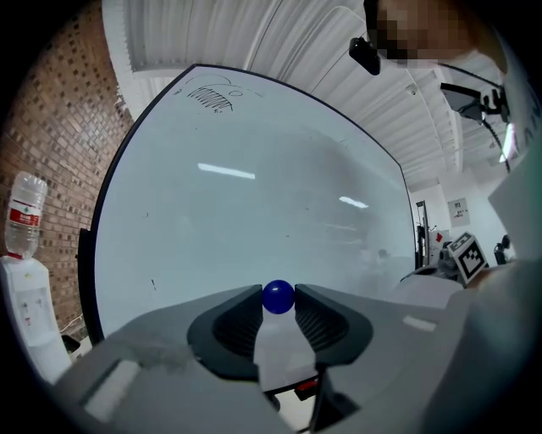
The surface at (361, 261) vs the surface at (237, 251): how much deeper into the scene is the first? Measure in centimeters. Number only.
9.2
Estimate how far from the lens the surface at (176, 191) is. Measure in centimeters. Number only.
17.0
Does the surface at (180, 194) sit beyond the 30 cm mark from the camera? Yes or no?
no
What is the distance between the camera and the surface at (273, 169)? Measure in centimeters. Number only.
23.6
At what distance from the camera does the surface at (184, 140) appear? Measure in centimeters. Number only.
18.4
